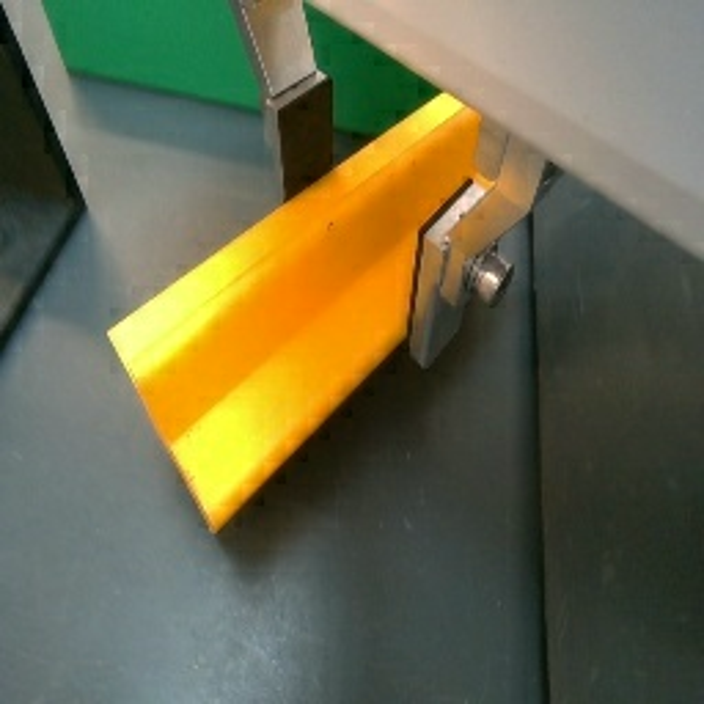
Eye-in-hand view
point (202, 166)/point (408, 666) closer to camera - Point (408, 666)
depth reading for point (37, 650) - 12.4 centimetres
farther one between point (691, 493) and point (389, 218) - Point (389, 218)
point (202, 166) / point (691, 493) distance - 22.0 centimetres
